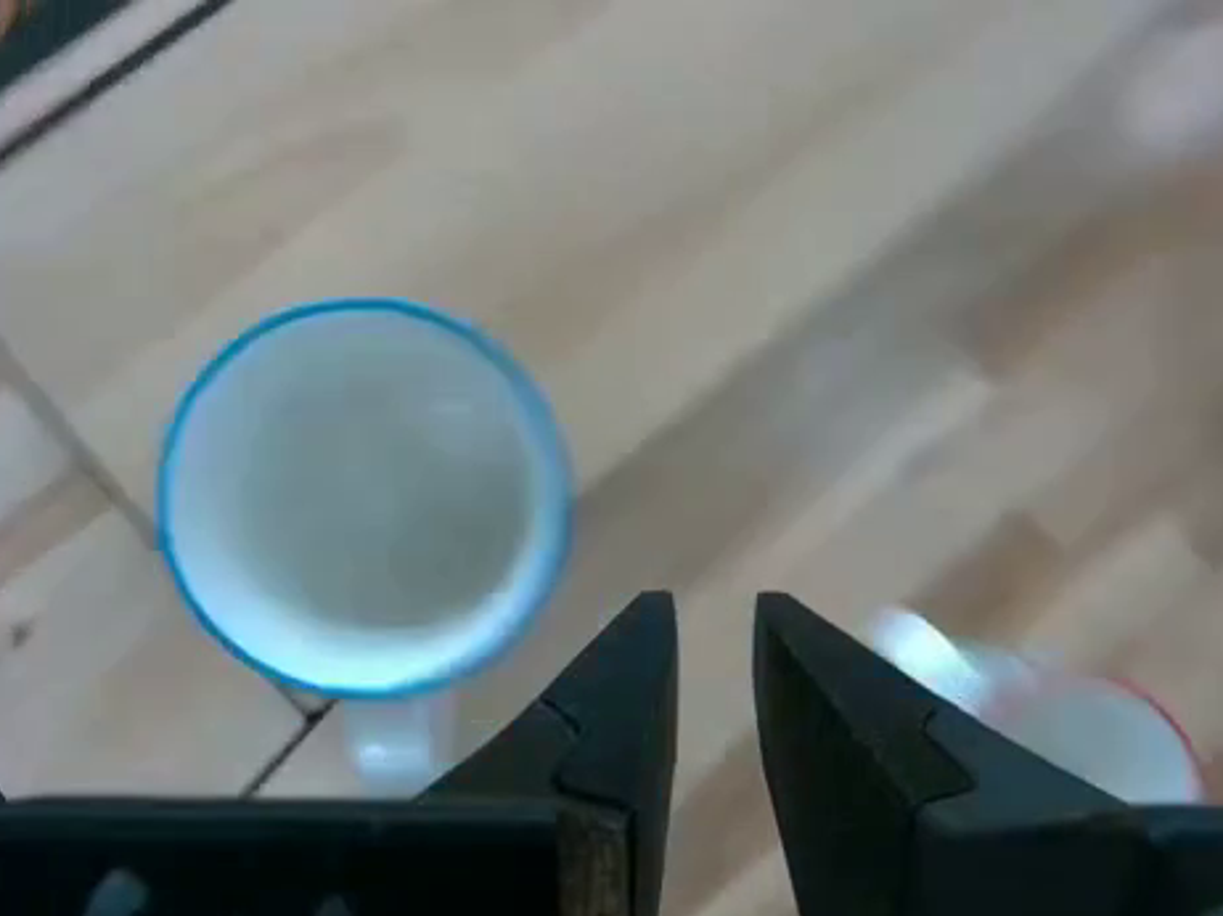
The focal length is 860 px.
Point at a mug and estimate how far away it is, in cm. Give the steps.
Location: (366, 461)
Edge pixels: (220, 355), (510, 645)
Apparent span = √((510 − 220)² + (645 − 355)²) = 410 px
Real span ≈ 8.7 cm
Distance from the camera = focal length × real span ÷ apparent span = 860 × 8.7 ÷ 410 = 18.2 cm
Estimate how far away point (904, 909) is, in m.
0.062
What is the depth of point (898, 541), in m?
0.353
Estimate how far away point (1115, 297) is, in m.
0.364
